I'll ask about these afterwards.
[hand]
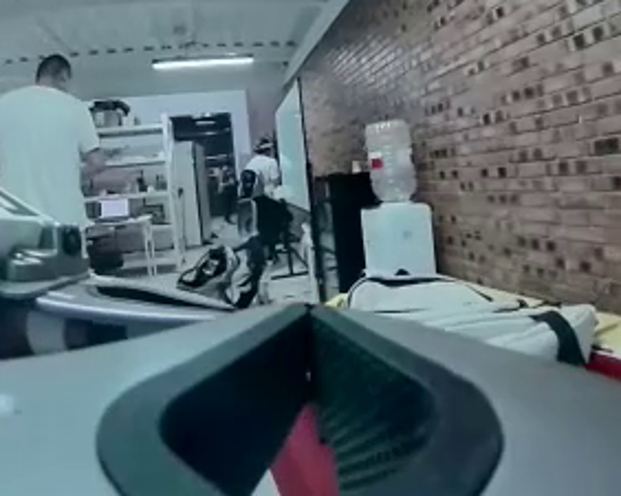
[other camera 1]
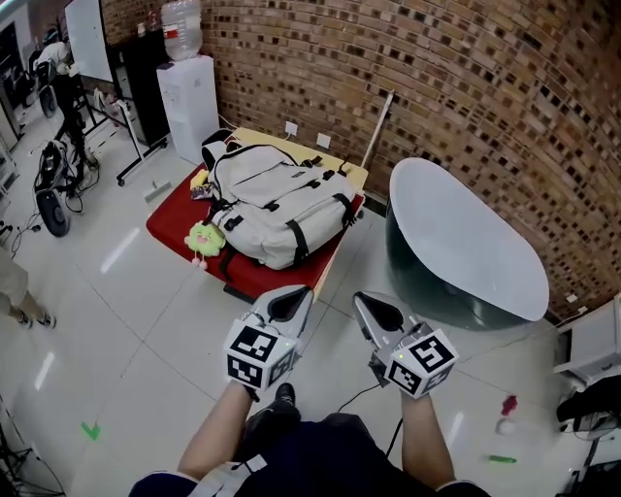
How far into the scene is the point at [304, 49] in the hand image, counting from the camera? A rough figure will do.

3.4 metres.

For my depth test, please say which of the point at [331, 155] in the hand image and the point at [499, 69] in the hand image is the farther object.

The point at [331, 155] in the hand image.

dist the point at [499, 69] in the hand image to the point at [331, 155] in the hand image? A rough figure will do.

2.2 metres.

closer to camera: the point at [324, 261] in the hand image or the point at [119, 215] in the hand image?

The point at [324, 261] in the hand image.

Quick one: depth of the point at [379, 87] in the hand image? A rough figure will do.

2.1 metres.

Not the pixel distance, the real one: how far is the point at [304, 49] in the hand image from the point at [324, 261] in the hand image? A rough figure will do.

2.5 metres.

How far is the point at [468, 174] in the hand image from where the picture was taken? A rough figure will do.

1.5 metres.

